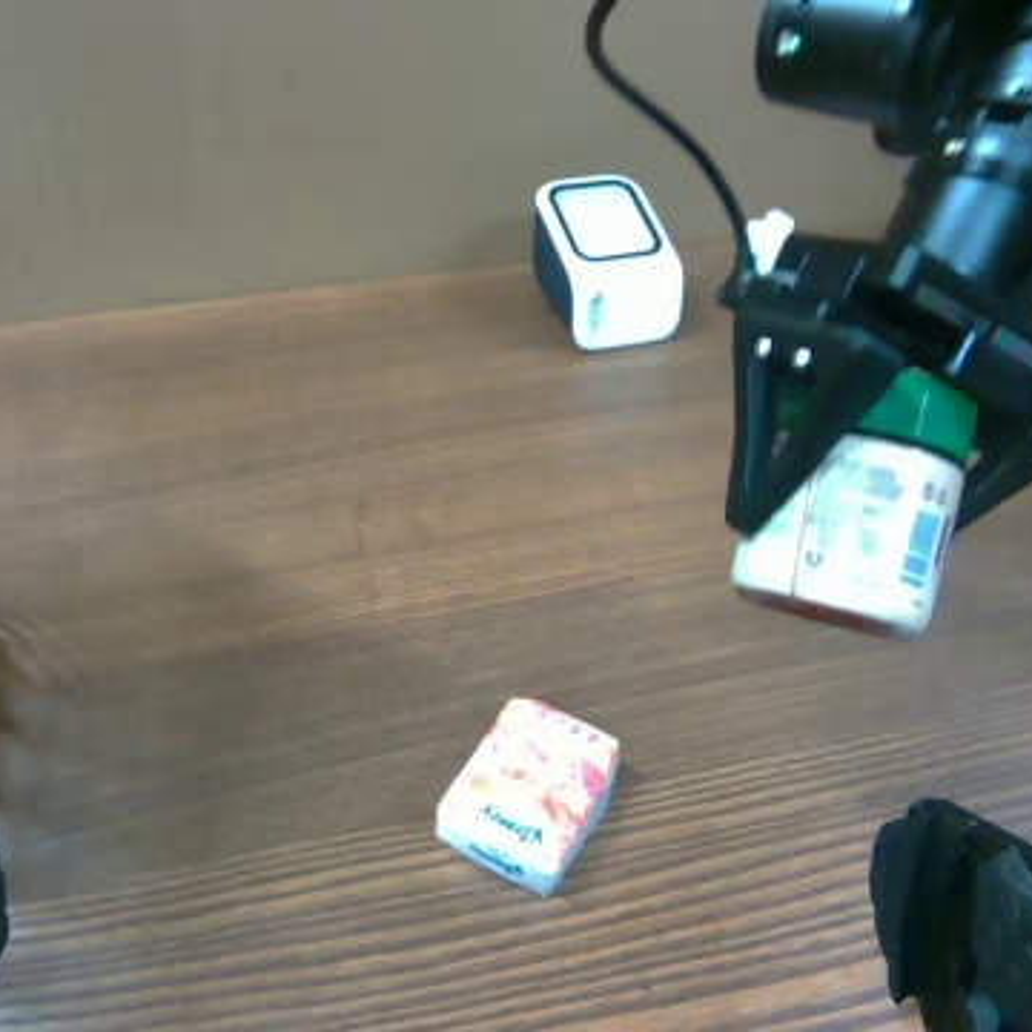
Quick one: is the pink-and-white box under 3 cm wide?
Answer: No
